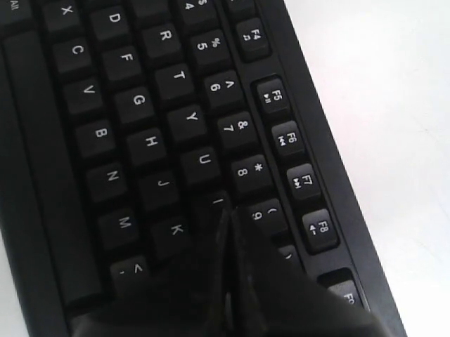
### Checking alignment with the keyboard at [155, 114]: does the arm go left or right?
left

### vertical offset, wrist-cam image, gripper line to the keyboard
up: 38 millimeters

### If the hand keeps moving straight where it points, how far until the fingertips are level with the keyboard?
about 43 millimeters

